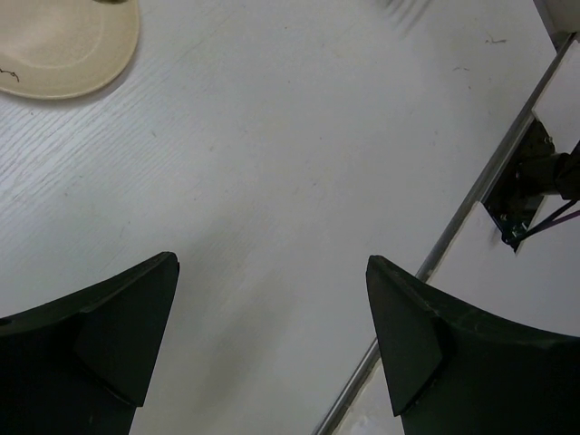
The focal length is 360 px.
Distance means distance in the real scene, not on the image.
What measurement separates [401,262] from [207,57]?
1.099 ft

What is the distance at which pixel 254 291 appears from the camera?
1.222 ft

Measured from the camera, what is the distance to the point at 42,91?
0.283m

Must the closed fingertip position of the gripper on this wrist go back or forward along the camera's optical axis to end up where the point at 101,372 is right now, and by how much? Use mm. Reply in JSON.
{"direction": "back", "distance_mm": 58}

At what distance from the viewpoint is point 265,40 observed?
0.371 m

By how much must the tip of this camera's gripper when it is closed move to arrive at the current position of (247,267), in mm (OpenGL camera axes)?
(-31, -32, -220)

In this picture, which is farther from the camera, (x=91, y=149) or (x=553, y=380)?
(x=91, y=149)

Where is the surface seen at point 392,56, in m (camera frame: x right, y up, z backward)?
(0.139, 0.209, -0.449)

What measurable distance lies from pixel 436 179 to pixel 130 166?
0.387 meters

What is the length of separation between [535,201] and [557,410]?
25.71 inches

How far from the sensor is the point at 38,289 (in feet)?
0.945

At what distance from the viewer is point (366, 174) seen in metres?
0.434

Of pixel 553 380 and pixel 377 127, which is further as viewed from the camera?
pixel 377 127

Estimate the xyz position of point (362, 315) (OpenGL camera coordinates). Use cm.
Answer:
(9.7, -11.7, -43.7)

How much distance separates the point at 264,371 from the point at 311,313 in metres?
0.081

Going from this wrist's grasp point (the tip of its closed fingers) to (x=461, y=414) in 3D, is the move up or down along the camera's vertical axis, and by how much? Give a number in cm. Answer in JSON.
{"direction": "down", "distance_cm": 2.2}

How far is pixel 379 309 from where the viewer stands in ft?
0.426

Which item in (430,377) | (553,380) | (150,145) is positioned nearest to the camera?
(553,380)

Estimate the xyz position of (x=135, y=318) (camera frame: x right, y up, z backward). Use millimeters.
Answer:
(-46, -30, -111)

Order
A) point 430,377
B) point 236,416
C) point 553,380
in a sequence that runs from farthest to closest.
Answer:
point 236,416, point 430,377, point 553,380

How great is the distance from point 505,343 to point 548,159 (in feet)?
1.948

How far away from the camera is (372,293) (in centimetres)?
14.2

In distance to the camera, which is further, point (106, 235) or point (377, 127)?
point (377, 127)

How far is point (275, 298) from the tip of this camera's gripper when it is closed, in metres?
0.244

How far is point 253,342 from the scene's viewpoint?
0.374 meters

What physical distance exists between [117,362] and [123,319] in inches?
0.46

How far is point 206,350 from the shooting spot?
1.153 feet
